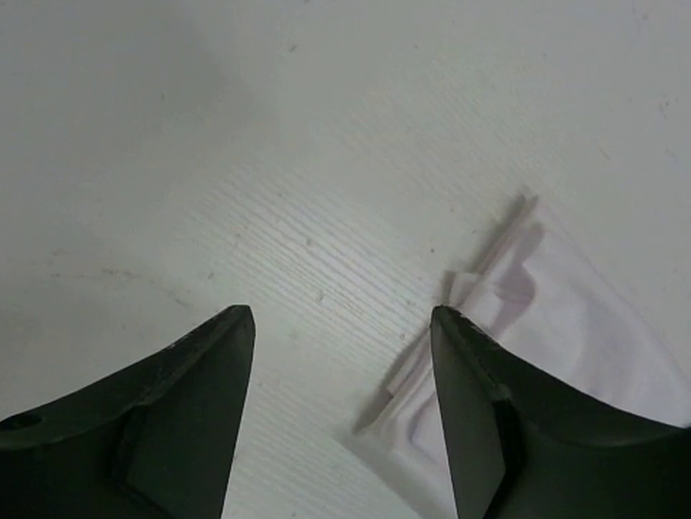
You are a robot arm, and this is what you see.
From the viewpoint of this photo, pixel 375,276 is 26.9 cm away.
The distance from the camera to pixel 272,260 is 24.6 cm.
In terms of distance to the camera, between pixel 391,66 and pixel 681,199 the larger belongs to pixel 681,199.
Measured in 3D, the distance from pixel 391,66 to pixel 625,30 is 18.0 cm.
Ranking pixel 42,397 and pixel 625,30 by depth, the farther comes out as pixel 625,30.
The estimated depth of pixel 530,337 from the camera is 28.5 cm.
